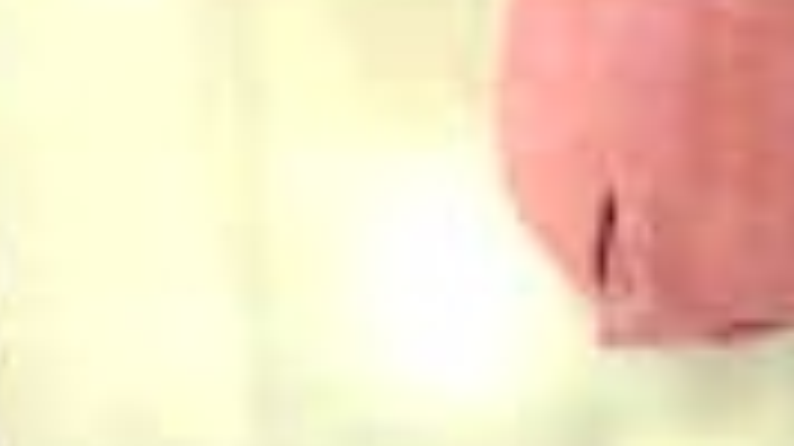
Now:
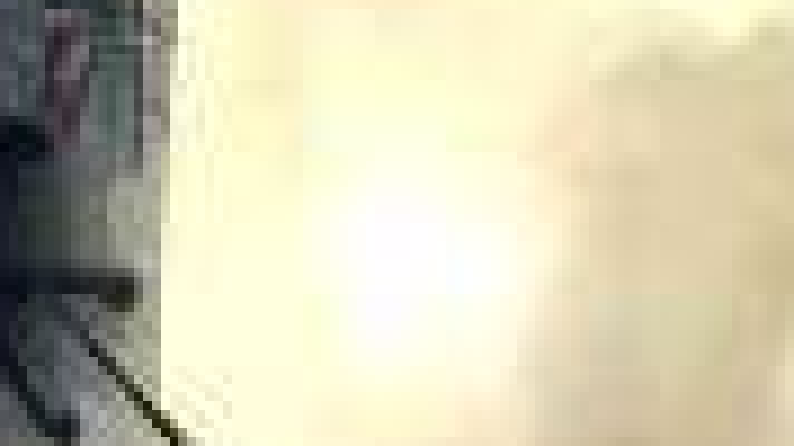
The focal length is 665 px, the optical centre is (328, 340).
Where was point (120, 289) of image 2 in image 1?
hidden
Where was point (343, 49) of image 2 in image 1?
[56, 360]
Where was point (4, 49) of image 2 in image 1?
out of view
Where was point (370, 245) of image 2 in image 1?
out of view
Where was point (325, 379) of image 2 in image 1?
out of view
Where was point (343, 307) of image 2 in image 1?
out of view
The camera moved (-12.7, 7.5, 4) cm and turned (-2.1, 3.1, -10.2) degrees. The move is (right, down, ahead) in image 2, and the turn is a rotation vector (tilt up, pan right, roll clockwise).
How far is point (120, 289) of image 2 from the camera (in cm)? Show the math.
In image 1: hidden, so can't triangulate
Estimated depth ≈ 124.1 cm
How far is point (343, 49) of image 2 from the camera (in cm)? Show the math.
In image 1: (56, 360)
Lens distortion: too large to triangulate
Estimated depth ≈ 21.0 cm
